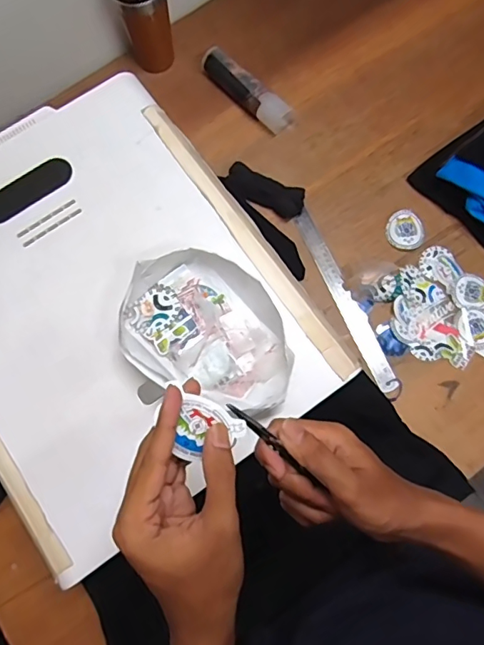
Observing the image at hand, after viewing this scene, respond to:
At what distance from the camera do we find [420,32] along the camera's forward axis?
0.851m

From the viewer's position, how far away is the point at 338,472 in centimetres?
34.0

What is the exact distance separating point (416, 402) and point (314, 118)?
0.485 metres

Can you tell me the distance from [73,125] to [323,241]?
0.392 meters

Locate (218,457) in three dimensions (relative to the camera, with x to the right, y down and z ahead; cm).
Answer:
(-1.6, 8.8, 31.7)

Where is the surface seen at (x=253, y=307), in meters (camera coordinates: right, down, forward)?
(0.013, -0.018, 0.563)

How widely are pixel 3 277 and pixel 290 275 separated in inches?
13.73

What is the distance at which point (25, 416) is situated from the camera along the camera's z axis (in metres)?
0.547

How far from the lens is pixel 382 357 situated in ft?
2.344

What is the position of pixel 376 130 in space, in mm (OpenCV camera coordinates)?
(221, -316, 801)

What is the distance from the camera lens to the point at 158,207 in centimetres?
59.8

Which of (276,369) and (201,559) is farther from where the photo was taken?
(276,369)

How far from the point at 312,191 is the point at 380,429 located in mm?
385

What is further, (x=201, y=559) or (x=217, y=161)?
(x=217, y=161)

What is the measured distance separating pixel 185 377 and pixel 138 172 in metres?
0.269

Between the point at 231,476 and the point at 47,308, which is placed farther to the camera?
the point at 47,308

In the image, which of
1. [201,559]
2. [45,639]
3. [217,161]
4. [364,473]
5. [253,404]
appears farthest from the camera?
[217,161]

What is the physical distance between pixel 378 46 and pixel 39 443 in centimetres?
84.7

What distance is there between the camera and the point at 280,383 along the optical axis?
525 millimetres

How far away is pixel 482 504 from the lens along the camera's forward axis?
4.525ft

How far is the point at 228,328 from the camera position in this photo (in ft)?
1.826

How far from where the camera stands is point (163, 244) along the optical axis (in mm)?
585

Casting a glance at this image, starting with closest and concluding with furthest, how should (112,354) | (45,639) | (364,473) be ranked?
1. (364,473)
2. (112,354)
3. (45,639)
